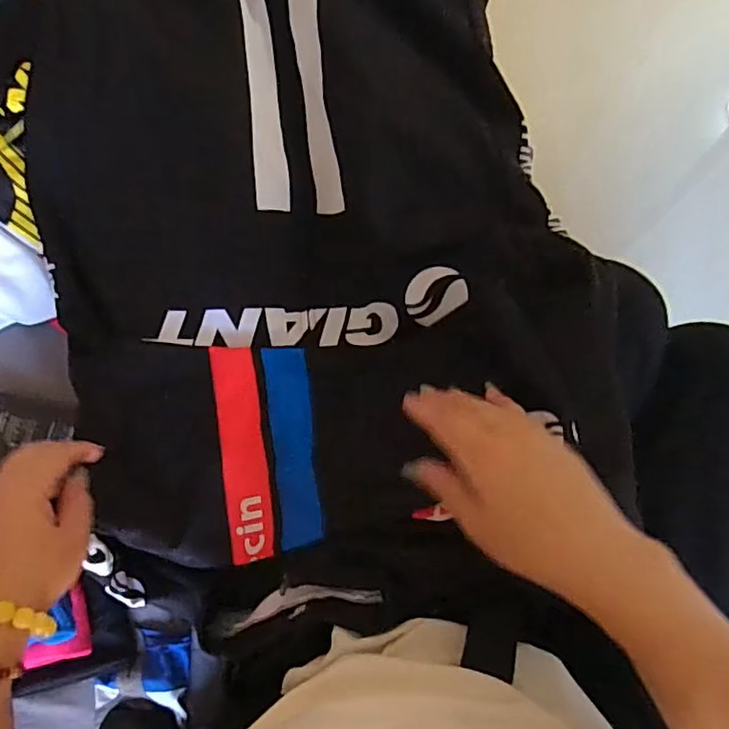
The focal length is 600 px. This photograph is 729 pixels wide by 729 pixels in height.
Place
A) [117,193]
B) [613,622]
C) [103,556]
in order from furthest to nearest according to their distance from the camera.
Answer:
1. [117,193]
2. [103,556]
3. [613,622]

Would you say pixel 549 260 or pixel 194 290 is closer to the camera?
pixel 549 260

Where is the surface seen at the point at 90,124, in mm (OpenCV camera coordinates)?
(-240, -208, 523)

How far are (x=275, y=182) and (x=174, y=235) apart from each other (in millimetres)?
102

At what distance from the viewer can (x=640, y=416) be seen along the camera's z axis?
0.467 meters

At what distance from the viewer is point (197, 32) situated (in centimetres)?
55.2

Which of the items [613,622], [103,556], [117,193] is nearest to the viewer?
[613,622]

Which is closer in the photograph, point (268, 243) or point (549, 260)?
point (549, 260)

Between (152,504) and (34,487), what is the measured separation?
0.405 ft

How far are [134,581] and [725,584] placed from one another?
0.459 meters

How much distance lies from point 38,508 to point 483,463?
0.913ft

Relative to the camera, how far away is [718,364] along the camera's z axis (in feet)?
1.632

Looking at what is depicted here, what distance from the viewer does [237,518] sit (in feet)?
1.575

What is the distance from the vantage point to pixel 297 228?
548mm

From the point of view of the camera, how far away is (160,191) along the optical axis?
0.534 m

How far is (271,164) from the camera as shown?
1.772ft

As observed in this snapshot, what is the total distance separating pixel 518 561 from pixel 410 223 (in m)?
0.311

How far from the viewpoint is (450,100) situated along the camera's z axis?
1.798 feet

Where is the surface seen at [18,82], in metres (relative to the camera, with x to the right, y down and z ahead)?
(-0.297, -0.240, 0.512)

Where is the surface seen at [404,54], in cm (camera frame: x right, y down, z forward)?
(3.3, -27.4, 56.0)

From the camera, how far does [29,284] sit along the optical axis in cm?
53.7

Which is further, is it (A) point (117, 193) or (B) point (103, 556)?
(A) point (117, 193)

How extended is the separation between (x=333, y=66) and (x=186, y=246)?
0.676 feet
